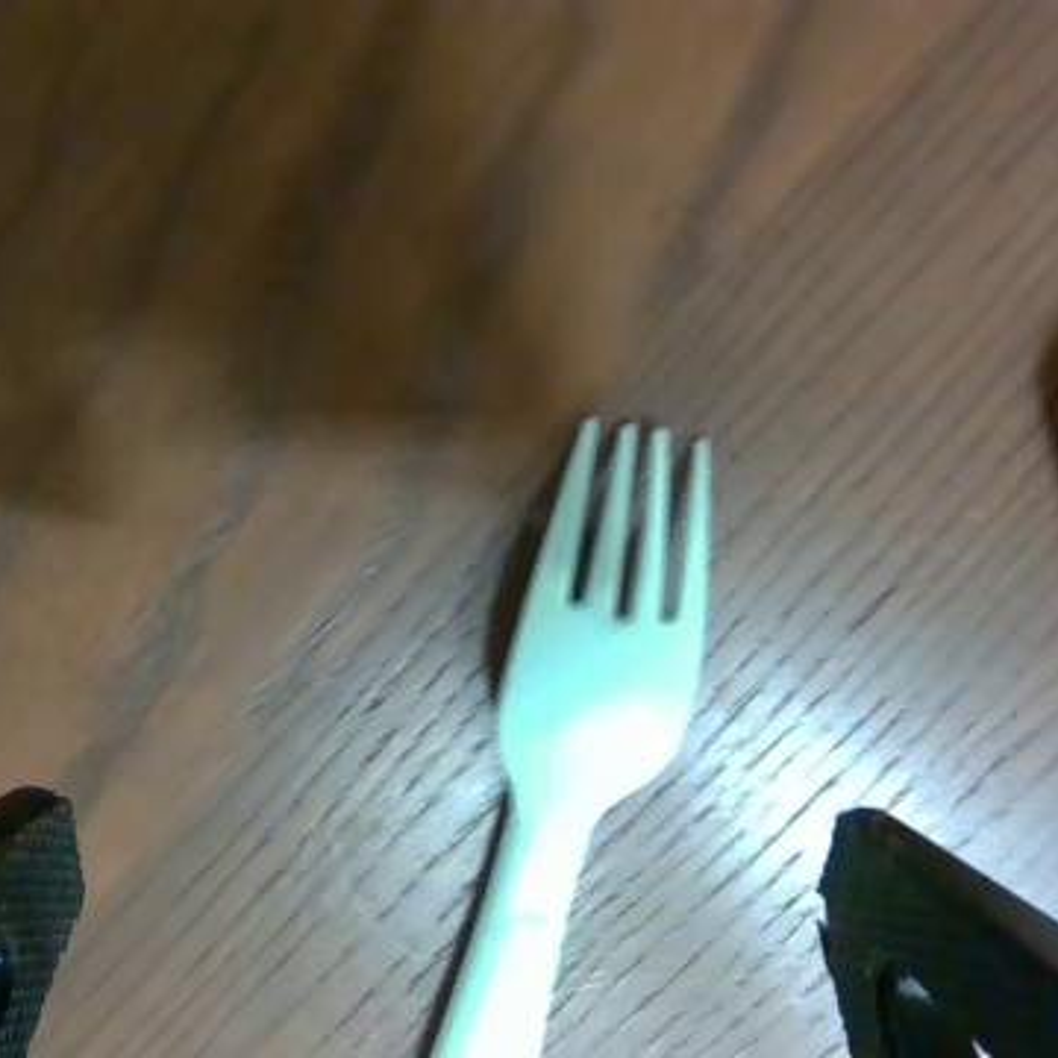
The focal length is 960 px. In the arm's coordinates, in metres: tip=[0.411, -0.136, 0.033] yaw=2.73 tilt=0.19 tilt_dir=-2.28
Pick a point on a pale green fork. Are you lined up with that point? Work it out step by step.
Pale green fork: at (601, 689)
Spot straight below the gripper: (427, 695)
Offset right in the image ≈ 0.022 m
Offset up in the image ≈ 0.006 m
Image right, in the arm's axes = (cos(yaw), sin(yaw)) = (cos(2.73), sin(2.73)) = (-0.916, 0.400)
Image up, in the arm's axes = (-sin(yaw), cos(yaw)) = (-0.400, -0.916)
Move = offset right × image right + offset up × image up = 0.022 × (-0.916, 0.400) + 0.006 × (-0.400, -0.916) = (-0.023, 0.003) m
Target = tip + move = (0.411, -0.136) + (-0.023, 0.003) = (0.388, -0.133) m
Distance to move = √((-0.023)² + 0.003²) = 0.023 m
Lined up (within 0.02 m)? 0.023 ≥ 0.02, so no
